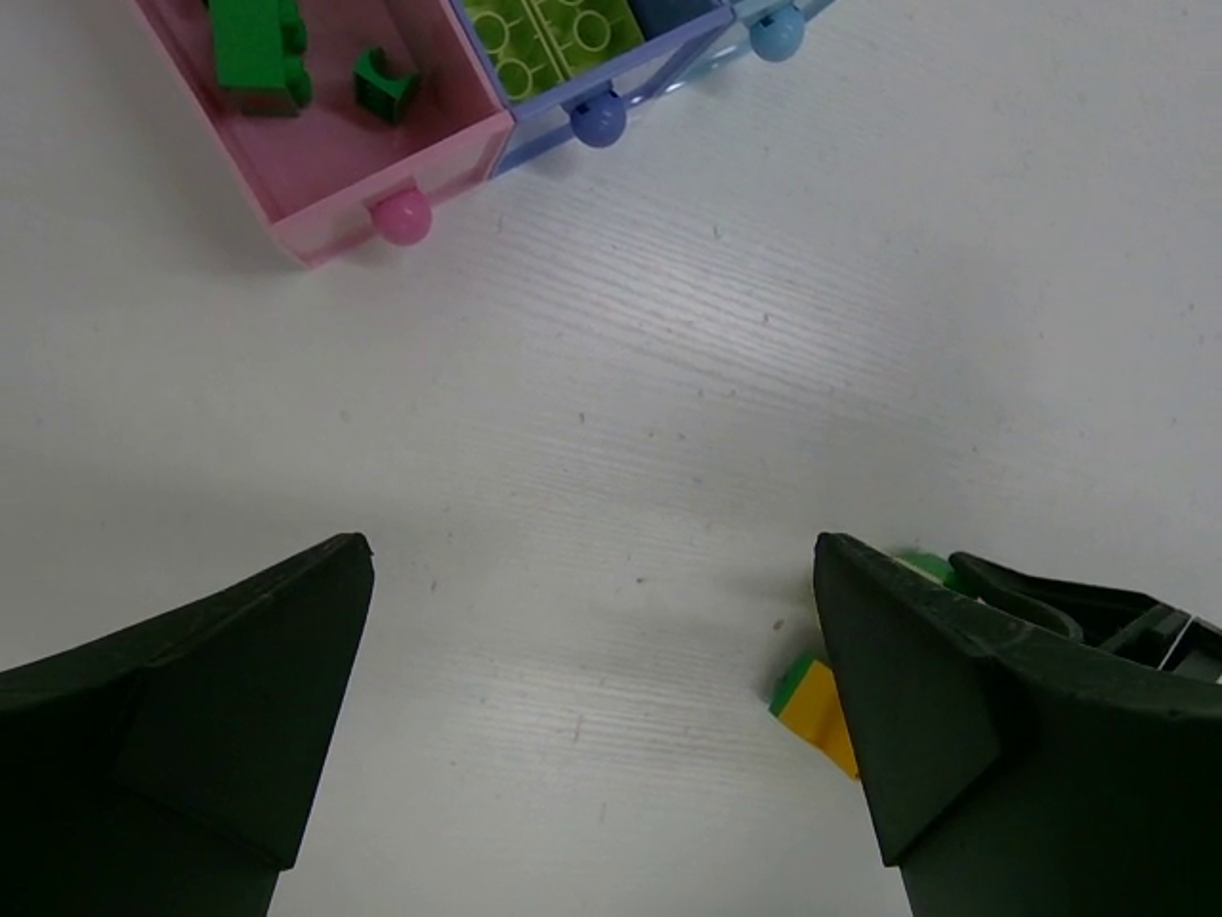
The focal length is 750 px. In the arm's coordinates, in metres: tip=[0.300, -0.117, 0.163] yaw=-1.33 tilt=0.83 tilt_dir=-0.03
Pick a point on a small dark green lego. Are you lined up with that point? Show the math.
Small dark green lego: at (384, 94)
Going straight down, the gripper lands at: (497, 475)
Gap right in the image: about -0.037 m
Gap up in the image: about 0.129 m
Image right, in the arm's axes = (cos(yaw), sin(yaw)) = (cos(-1.33), sin(-1.33)) = (0.238, -0.971)
Image up, in the arm's axes = (-sin(yaw), cos(yaw)) = (0.971, 0.238)
Move = gap right * image right + gap up * image up = -0.037 * (0.238, -0.971) + 0.129 * (0.971, 0.238) = (0.116, 0.067) m
Target = tip + move = (0.300, -0.117) + (0.116, 0.067) = (0.416, -0.050) m
Length of the move = sqrt(0.116^2 + 0.067^2) = 0.134 m
Lined up (within 0.02 m)? 0.134 >= 0.02, so no
